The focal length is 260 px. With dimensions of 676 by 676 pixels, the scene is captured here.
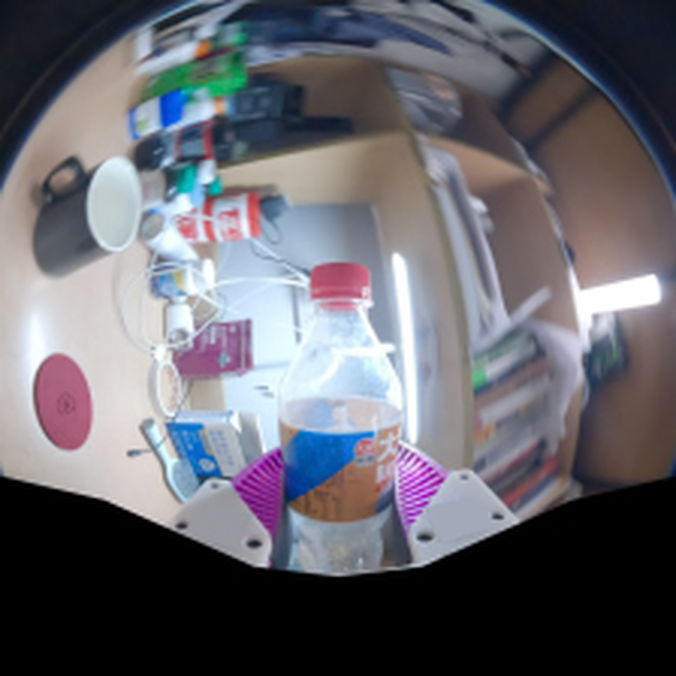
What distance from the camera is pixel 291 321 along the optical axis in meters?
0.665

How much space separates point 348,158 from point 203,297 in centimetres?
39.6

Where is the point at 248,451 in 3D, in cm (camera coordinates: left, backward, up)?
(16.0, -41.4, -20.2)

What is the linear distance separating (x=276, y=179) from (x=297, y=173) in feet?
0.154

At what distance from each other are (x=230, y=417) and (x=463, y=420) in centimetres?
35.4

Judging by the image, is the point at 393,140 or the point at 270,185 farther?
the point at 270,185

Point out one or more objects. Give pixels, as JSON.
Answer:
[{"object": "shelf", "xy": [354, 92]}, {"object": "bright lamp strip", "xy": [620, 294]}, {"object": "dark mug", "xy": [61, 212]}, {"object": "clear plastic water bottle", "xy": [342, 424]}, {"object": "red cap", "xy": [345, 288]}, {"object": "round red disc", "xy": [64, 387]}]

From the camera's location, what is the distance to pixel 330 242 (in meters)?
0.649

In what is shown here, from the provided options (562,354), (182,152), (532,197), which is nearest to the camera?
(182,152)

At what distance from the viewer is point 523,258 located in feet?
1.745

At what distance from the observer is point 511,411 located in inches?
15.04

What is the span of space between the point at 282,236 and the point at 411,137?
396mm

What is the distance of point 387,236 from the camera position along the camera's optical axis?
1.756 feet

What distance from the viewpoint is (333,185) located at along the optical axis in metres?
0.526

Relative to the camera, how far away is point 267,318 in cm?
65.3

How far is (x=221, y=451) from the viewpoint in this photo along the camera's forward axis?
1.283 feet

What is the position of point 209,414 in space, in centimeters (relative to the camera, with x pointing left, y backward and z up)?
(21.7, -38.9, -13.1)

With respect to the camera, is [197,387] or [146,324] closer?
[146,324]
